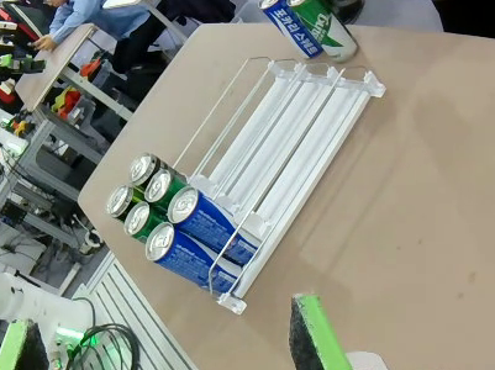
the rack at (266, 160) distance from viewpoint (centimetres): 69.3
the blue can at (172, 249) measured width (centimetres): 4.8
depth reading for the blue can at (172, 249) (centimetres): 53.0
